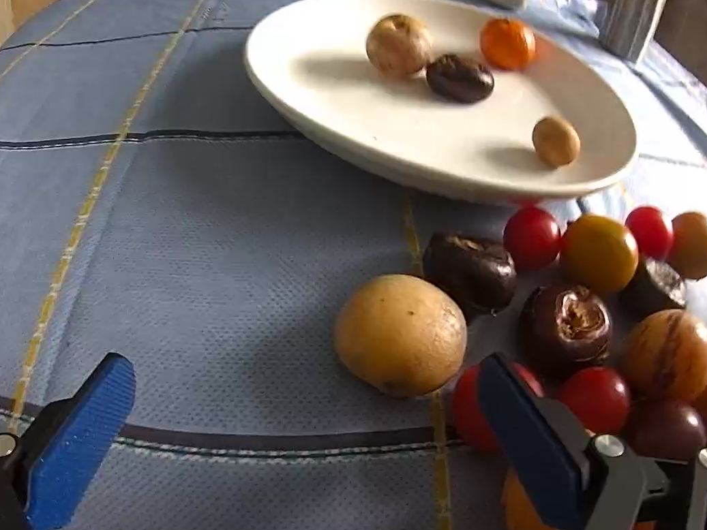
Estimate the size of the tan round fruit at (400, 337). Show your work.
True size ~ 3.8 cm
Edges: (372, 385), (432, 285)
Apparent size = sqrt((432 - 372)**2 + (385 - 285)**2) = 117 px
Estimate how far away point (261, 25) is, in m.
0.249
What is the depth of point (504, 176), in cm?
19.9
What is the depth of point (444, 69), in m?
0.235
